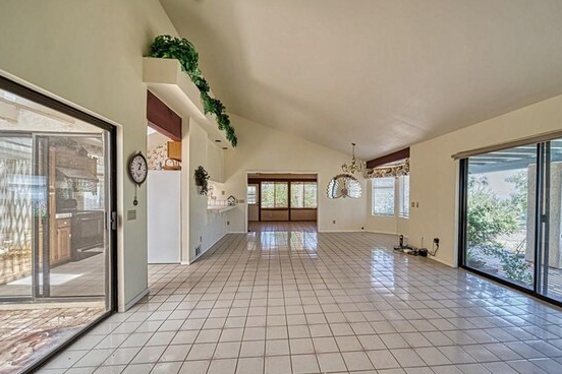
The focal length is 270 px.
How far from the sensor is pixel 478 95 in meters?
3.28

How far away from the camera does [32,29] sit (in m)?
1.73

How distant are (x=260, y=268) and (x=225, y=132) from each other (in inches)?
134

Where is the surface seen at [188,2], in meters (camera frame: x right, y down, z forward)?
(-1.11, -2.23, 3.37)

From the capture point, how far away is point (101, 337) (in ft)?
7.64

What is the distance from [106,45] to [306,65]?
243 cm

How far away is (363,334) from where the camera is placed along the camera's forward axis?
232 centimetres

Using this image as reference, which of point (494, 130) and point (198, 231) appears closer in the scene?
point (494, 130)

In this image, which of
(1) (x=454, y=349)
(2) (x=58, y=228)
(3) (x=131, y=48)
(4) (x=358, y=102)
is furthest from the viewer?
(4) (x=358, y=102)

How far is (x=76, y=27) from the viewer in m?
2.13

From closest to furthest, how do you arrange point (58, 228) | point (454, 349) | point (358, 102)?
point (454, 349) → point (58, 228) → point (358, 102)

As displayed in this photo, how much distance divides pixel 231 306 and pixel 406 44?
338cm

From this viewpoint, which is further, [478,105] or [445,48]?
[478,105]

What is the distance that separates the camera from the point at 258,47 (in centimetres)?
386

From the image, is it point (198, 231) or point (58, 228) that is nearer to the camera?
point (58, 228)

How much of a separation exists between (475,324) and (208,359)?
2.47m

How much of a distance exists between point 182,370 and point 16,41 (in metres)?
2.31

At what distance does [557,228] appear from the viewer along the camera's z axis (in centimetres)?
303

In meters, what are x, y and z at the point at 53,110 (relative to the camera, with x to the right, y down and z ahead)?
(-1.73, -0.58, 2.13)

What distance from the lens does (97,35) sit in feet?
7.75

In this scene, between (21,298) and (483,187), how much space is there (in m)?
5.87

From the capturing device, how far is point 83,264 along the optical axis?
275 centimetres

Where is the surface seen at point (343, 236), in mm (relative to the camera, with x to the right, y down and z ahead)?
(1876, 1482, 7918)
